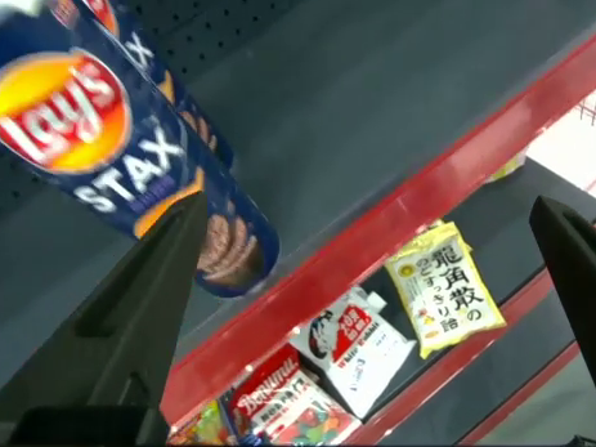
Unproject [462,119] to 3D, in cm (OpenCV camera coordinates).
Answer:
(12.0, -7.5, 30.0)

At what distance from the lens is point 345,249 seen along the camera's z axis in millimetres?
298

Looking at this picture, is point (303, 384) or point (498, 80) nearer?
point (498, 80)

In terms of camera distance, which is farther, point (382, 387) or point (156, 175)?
point (382, 387)

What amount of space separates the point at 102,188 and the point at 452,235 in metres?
0.596

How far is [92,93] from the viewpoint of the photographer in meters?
0.175

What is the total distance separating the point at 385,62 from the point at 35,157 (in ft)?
0.952

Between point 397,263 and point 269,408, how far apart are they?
0.988ft

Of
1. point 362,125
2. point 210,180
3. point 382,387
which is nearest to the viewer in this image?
point 210,180

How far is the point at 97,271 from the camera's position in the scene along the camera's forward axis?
0.382m

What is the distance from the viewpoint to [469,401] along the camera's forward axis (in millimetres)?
912

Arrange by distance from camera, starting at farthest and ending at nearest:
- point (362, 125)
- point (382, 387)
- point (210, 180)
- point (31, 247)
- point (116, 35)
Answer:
1. point (382, 387)
2. point (31, 247)
3. point (362, 125)
4. point (116, 35)
5. point (210, 180)

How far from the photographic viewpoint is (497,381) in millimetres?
907

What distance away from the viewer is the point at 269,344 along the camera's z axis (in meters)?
0.306

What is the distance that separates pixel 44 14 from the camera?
0.513 ft

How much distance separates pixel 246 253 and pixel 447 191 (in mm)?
152

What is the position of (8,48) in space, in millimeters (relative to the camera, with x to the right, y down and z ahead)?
(-96, -59, 155)

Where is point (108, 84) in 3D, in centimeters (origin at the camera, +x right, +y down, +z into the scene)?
(-7.4, -5.5, 17.8)

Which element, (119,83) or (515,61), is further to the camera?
(515,61)

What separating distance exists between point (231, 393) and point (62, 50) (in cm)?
63.8

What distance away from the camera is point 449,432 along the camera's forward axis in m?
0.901

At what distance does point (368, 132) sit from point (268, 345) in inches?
7.01

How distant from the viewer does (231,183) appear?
25.2cm
